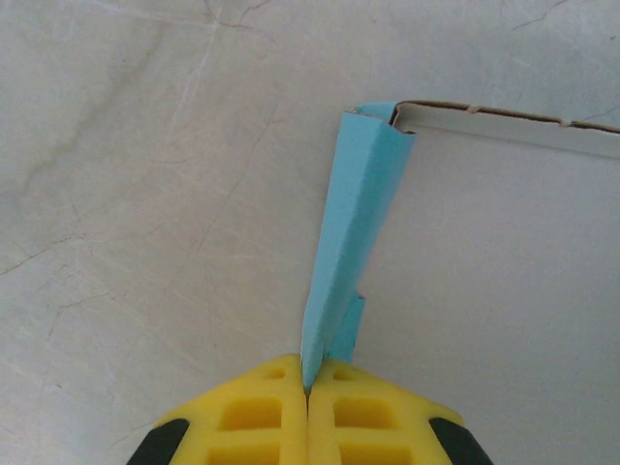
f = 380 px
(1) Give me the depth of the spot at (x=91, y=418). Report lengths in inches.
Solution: About 4.2 in
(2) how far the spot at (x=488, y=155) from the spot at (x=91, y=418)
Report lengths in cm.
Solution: About 12.8 cm
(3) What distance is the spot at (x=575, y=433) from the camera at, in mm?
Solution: About 124 mm
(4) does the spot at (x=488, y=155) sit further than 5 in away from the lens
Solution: No
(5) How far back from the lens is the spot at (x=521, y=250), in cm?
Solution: About 10.1 cm
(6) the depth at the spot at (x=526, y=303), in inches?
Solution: About 4.2 in
